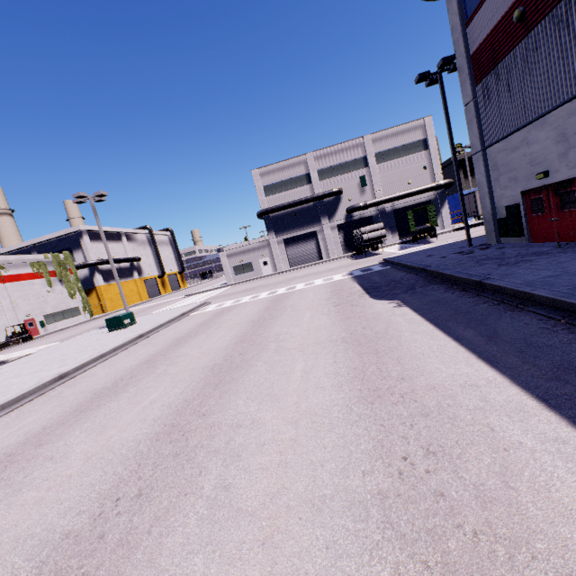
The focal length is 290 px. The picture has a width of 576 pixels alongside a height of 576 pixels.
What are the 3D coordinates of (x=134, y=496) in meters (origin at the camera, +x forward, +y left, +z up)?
(3.83, 2.04, -2.77)

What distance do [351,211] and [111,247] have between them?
46.6 m

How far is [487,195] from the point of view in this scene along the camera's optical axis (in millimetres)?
15102

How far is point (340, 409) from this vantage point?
4574 mm

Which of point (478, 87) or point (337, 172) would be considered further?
point (337, 172)

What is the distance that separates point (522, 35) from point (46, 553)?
18828 millimetres

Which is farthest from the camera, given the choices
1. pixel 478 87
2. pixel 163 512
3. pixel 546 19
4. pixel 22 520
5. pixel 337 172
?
pixel 337 172

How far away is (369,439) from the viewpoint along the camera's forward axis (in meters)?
3.76

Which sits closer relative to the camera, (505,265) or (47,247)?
(505,265)

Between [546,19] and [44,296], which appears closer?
[546,19]

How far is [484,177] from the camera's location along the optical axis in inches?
589

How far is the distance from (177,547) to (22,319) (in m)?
47.7

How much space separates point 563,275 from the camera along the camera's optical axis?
24.3 ft

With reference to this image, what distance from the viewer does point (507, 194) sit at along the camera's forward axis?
13.9 meters

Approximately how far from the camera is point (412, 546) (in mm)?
2396

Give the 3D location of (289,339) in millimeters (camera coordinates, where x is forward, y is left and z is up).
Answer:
(8922, -42, -1603)

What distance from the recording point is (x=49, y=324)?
40.6 metres

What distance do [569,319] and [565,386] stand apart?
2413 mm

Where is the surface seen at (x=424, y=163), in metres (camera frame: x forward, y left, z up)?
(38.81, -18.38, 16.80)

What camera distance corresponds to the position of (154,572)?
274 cm

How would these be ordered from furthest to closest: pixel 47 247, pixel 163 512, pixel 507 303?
pixel 47 247, pixel 507 303, pixel 163 512

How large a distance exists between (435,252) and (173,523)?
63.2ft

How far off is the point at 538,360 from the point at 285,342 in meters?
5.85
